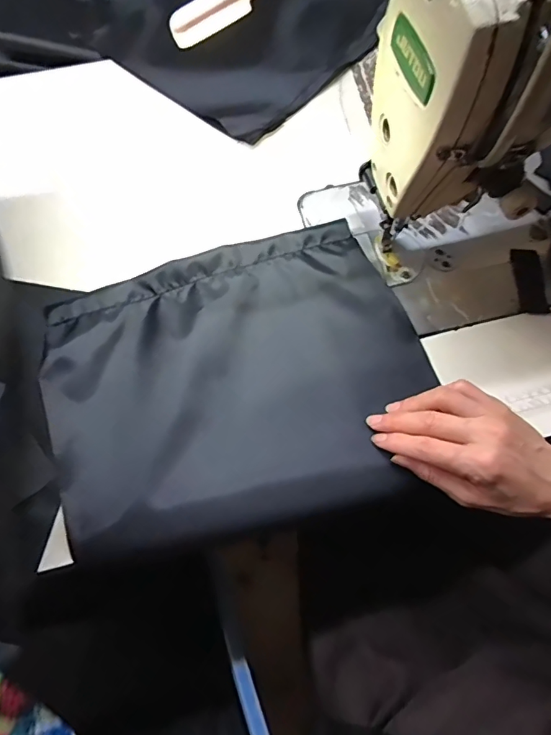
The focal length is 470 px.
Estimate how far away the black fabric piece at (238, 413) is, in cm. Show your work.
Opposite edges: (49, 443), (426, 353)
Actual span ≈ 33.4 cm
Span in the image = √((426 - 49)² + (443 - 353)²) = 388 px
Depth = focal length · actual span / span in the image = 470 · 33.4 / 388 = 40.5 cm
